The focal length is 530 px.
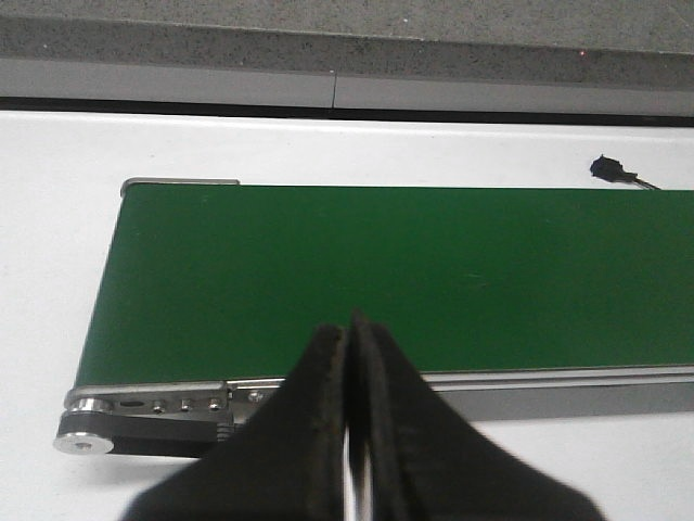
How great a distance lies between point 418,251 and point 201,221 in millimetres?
147

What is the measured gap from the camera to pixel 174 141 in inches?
19.93

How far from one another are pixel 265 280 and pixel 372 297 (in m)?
0.068

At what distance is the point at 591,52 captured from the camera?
518 mm

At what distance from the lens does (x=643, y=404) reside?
1.240 ft

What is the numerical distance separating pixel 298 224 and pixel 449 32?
26.5 centimetres

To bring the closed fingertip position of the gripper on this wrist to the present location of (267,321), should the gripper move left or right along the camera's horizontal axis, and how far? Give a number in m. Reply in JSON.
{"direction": "left", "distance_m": 0.047}

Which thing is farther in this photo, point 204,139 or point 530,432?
point 204,139

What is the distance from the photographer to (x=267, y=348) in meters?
0.302

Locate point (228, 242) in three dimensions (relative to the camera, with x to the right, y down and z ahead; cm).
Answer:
(-7.8, 0.3, 34.9)

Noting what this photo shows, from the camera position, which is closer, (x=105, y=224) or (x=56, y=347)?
(x=56, y=347)

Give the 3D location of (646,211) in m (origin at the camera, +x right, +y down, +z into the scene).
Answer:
(0.229, -0.021, 0.413)

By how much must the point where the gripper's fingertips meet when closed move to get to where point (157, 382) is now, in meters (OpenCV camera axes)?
(-0.099, 0.042, 0.166)

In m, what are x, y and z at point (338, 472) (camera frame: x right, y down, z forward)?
(-0.001, 0.033, 0.077)

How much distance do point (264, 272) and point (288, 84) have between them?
0.254 meters

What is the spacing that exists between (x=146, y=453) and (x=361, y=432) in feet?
0.745

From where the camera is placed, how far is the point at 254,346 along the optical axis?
0.301 metres

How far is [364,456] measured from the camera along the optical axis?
9.8cm

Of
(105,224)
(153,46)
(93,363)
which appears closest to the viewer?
(93,363)

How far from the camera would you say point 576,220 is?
0.398 metres

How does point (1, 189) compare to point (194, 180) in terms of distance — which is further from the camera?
point (1, 189)

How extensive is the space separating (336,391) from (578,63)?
0.534m

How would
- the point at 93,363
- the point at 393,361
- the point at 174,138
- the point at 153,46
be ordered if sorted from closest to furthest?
1. the point at 393,361
2. the point at 93,363
3. the point at 153,46
4. the point at 174,138

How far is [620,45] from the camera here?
0.522 meters

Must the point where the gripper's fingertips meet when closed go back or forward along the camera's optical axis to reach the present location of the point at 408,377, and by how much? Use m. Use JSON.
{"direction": "back", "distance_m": 0.028}

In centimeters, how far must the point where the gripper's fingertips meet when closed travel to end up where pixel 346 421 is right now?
1.2

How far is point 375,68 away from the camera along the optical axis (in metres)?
0.513
